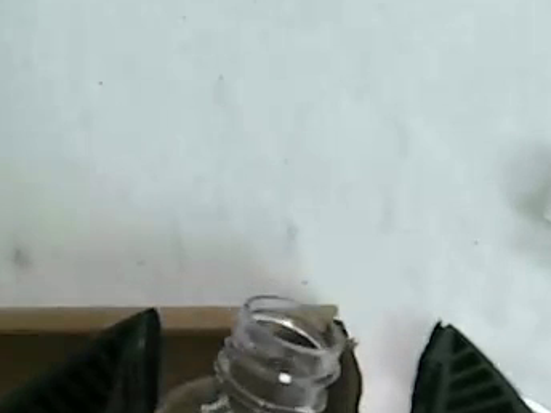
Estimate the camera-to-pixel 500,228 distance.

19.3 cm.

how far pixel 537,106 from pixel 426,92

2.8 cm.

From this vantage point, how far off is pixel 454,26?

20.7 cm.

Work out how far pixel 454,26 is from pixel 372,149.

4.1 cm.

